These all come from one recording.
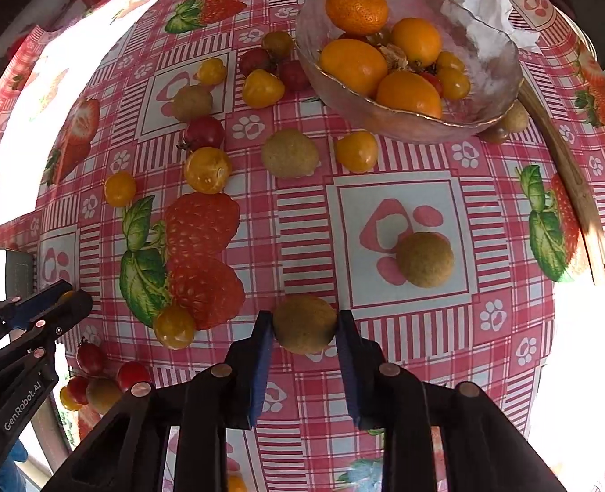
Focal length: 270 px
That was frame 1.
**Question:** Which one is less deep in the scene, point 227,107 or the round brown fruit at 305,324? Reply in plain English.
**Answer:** Comparing point 227,107 and the round brown fruit at 305,324, the smaller distance from the camera belongs to the round brown fruit at 305,324.

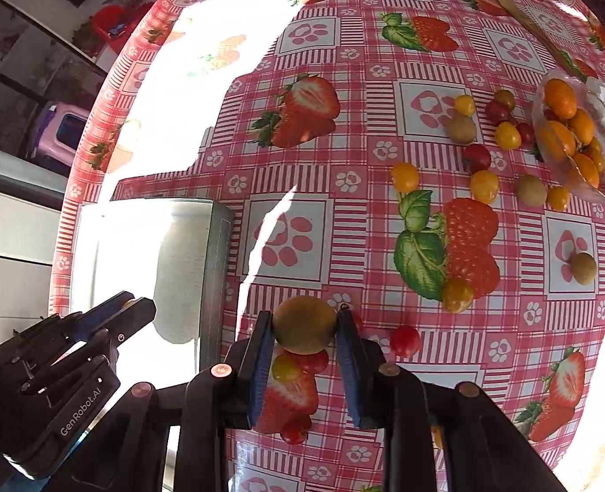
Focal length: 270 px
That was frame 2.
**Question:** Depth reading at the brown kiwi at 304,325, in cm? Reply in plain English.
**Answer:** From the lens, the brown kiwi at 304,325 is about 11.0cm away.

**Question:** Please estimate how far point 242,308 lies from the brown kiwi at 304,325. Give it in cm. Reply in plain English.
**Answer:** Going straight from point 242,308 to the brown kiwi at 304,325 covers 11.0cm.

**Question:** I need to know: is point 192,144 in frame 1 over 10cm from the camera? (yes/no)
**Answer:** Yes

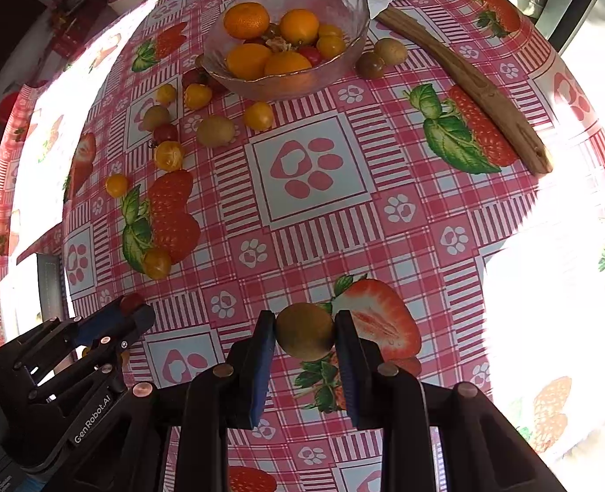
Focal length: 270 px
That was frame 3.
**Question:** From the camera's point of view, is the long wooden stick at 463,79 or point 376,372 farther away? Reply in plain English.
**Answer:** Of point 376,372 and the long wooden stick at 463,79, the one with the larger depth is the long wooden stick at 463,79.

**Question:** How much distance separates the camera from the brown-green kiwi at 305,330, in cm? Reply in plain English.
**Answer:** The brown-green kiwi at 305,330 appears at a camera distance of 10.4cm.

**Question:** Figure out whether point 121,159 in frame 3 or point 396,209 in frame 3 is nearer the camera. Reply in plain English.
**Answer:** Of the two, point 396,209 in frame 3 and point 121,159 in frame 3, the one nearest the camera is point 396,209 in frame 3.

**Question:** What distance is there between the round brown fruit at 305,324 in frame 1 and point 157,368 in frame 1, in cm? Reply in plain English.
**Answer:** The distance of the round brown fruit at 305,324 in frame 1 from point 157,368 in frame 1 is about 9.7cm.

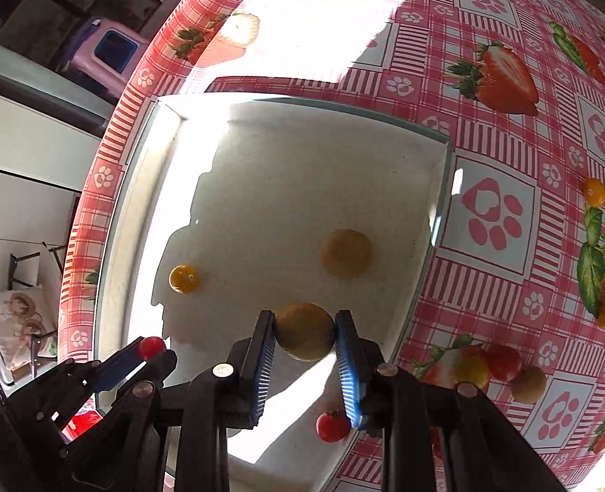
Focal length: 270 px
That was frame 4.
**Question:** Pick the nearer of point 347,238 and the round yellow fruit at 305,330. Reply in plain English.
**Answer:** Point 347,238 and the round yellow fruit at 305,330 differ in depth, and the closer of them is the round yellow fruit at 305,330.

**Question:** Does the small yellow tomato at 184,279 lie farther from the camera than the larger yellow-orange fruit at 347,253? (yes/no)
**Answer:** Yes

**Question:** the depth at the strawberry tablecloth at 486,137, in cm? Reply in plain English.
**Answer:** From the lens, the strawberry tablecloth at 486,137 is about 14.0cm away.

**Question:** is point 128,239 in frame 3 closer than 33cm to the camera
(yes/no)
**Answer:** Yes

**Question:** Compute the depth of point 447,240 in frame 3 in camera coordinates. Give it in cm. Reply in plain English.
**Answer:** Seen from the camera, point 447,240 in frame 3 lies at a depth of 15.2cm.

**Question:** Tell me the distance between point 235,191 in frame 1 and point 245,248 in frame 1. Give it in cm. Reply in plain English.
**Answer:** The direct distance between point 235,191 in frame 1 and point 245,248 in frame 1 works out to 3.1cm.

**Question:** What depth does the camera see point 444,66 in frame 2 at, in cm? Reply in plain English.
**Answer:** Point 444,66 in frame 2 appears at a camera distance of 19.6cm.

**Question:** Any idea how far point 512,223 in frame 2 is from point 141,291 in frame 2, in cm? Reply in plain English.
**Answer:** Point 141,291 in frame 2 lies at a distance from point 512,223 in frame 2 of about 34.1cm.

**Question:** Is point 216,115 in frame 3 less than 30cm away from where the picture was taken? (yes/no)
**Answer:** Yes

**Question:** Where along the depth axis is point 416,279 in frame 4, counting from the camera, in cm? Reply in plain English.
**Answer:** The depth at point 416,279 in frame 4 is 12.0cm.

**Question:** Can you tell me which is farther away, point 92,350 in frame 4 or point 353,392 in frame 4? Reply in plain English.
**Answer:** Of point 92,350 in frame 4 and point 353,392 in frame 4, the more remote from the camera is point 92,350 in frame 4.

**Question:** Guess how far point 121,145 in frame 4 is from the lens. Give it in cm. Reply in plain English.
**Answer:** Looking through the camera, point 121,145 in frame 4 is about 18.0cm away.

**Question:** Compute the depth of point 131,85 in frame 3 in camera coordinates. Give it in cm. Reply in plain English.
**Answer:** Measured from the camera, point 131,85 in frame 3 is 23.1cm away.

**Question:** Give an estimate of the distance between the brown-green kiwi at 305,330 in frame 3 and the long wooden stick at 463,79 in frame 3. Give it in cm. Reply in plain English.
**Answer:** The brown-green kiwi at 305,330 in frame 3 and the long wooden stick at 463,79 in frame 3 are 21.1cm apart.

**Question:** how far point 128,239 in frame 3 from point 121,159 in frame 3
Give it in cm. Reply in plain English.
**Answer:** Straight-line distance, point 128,239 in frame 3 to point 121,159 in frame 3: 8.7cm.

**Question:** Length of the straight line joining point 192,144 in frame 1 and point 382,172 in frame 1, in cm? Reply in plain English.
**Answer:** The distance of point 192,144 in frame 1 from point 382,172 in frame 1 is about 10.3cm.

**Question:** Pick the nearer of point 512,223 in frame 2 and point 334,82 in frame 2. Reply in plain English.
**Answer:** Comparing point 512,223 in frame 2 with point 334,82 in frame 2, the nearer to the camera is point 512,223 in frame 2.

